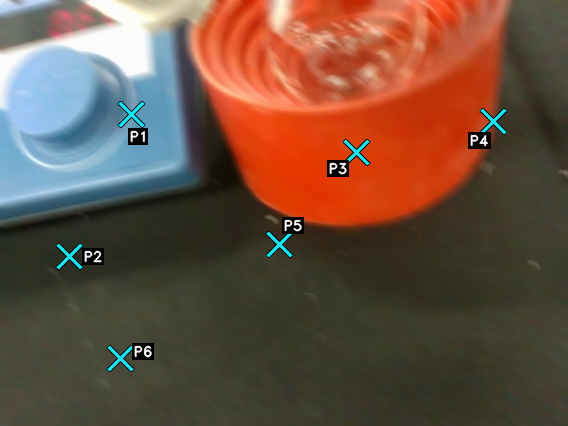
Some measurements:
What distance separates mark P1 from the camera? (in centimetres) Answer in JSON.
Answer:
{"answer_cm": 18.0}
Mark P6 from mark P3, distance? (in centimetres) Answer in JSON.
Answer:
{"answer_cm": 9.3}
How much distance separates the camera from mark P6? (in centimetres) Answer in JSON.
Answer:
{"answer_cm": 16.3}
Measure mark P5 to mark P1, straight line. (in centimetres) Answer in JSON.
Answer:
{"answer_cm": 6.5}
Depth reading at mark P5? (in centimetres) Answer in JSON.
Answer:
{"answer_cm": 17.6}
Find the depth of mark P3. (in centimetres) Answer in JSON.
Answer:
{"answer_cm": 14.9}
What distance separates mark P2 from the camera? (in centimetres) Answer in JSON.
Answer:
{"answer_cm": 19.2}
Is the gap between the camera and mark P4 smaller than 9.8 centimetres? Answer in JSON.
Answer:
{"answer": false}
